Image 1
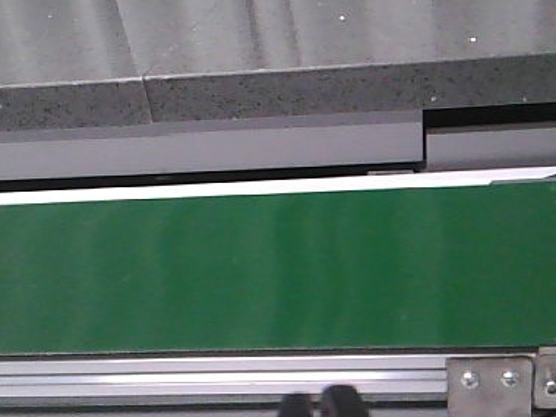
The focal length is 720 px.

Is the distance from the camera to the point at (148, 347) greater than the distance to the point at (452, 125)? no
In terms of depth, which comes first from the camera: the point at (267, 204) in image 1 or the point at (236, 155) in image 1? The point at (267, 204) in image 1 is in front.
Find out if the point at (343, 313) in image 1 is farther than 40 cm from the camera no
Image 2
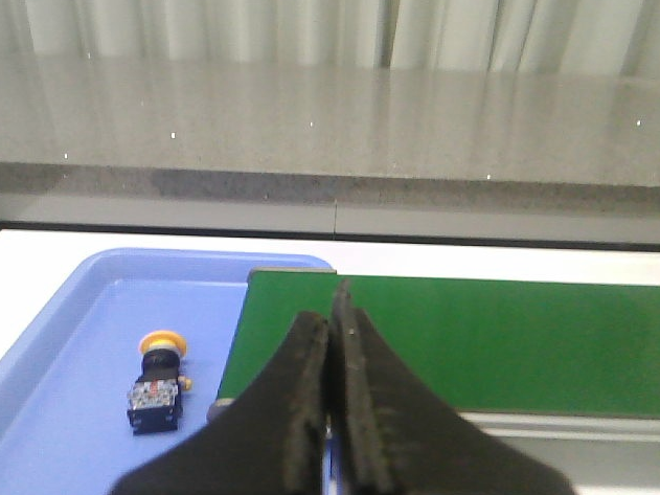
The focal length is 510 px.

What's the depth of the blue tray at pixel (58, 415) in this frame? That's 40.3 cm.
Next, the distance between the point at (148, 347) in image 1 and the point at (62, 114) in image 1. It's about 34.9 cm.
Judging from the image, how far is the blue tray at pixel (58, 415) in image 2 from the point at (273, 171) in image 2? Estimated: 32.2 cm.
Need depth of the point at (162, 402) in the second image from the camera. Roughly 38.3 cm from the viewpoint.
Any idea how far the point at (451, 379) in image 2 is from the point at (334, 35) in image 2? That's roughly 92.9 cm.
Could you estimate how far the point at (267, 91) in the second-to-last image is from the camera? Roughly 57.4 cm from the viewpoint.
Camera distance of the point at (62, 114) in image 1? Around 60.5 cm.
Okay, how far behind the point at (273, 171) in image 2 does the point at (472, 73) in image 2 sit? About 49.4 cm further away.
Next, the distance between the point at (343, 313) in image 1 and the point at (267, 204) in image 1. About 11.9 cm, straight-line.
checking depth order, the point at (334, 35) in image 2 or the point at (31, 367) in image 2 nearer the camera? The point at (31, 367) in image 2 is closest.
